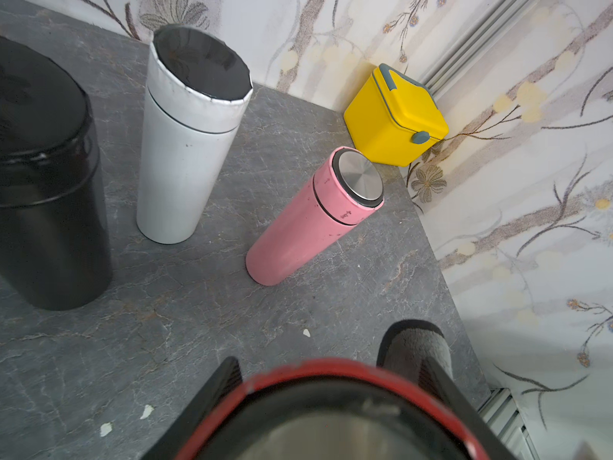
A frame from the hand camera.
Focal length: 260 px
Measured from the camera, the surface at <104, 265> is 24.0cm away.
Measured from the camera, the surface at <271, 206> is 43.8cm away.
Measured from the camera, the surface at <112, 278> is 28.9cm away.
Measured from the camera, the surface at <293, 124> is 56.2cm away.
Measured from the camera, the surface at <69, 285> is 21.9cm away.
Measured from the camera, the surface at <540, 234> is 51.0cm away.
